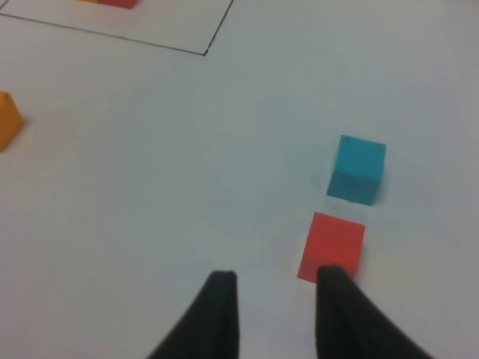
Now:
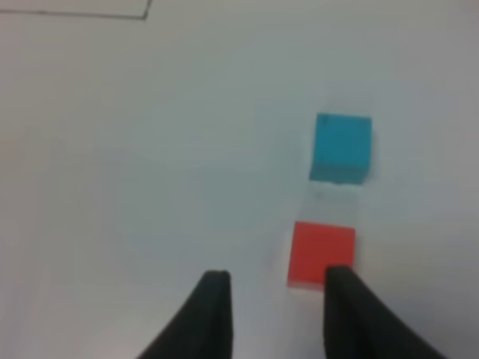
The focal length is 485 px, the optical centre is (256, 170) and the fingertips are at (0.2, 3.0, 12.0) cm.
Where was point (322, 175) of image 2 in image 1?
[339, 190]
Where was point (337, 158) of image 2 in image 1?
[354, 170]
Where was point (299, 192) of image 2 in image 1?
[316, 204]
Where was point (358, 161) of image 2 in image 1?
[373, 175]
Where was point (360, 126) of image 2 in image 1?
[376, 149]
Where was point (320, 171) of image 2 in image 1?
[338, 186]
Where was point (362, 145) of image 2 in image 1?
[377, 164]
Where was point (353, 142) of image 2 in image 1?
[369, 160]
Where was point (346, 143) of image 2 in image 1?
[363, 161]
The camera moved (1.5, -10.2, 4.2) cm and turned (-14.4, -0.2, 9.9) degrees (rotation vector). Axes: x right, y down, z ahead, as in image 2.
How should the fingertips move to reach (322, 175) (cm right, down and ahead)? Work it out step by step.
Same point in image 1: (339, 190)
Lens distortion: small
With the camera's turn undone = (339, 190) rotated by (14.4, 0.2, -9.9) degrees = (334, 52)
Parallax in y = 52 - 175 = -123 px
Pixels from centre = 52 - 170 = -118 px
Depth = (focal length * move down - pixels from centre * move ahead) / parallax = (485 * (-10.2) - (-118) * 4.2) / (-123) = (-4947 - (-495.6)) / (-123) = -4451.4 / (-123) = 36.2 cm
Right of the camera = (x - centre x) * depth / focal length = (322 - 256) * 36.2 / 485 = 4.9 cm
Down from the camera = (y - centre y) * depth / focal length = (175 - 170) * 36.2 / 485 = 0.4 cm
Offset = (right, down, depth) - fingertips = (4.9, 0.4, 36.2) - (0.2, 3.0, 12.0) = (4.7, -2.6, 24.2) cm
Is that point where the fingertips would close? no
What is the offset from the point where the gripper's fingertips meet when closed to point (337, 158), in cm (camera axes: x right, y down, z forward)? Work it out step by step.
Same point in image 1: (354, 170)
Lens distortion: small
With the camera's turn undone = (354, 170) rotated by (14.4, 0.2, -9.9) degrees = (347, 28)
Parallax in y = 28 - 158 = -130 px
Pixels from centre = 28 - 170 = -142 px
Depth = (focal length * move down - pixels from centre * move ahead) / parallax = (485 * (-10.2) - (-142) * 4.2) / (-130) = (-4947 - (-596.4)) / (-130) = -4350.6 / (-130) = 33.5 cm
Right of the camera = (x - centre x) * depth / focal length = (337 - 256) * 33.5 / 485 = 5.6 cm
Down from the camera = (y - centre y) * depth / focal length = (158 - 170) * 33.5 / 485 = -0.8 cm
Offset = (right, down, depth) - fingertips = (5.6, -0.8, 33.5) - (0.2, 3.0, 12.0) = (5.4, -3.8, 21.5) cm
Is that point where the fingertips would close? no
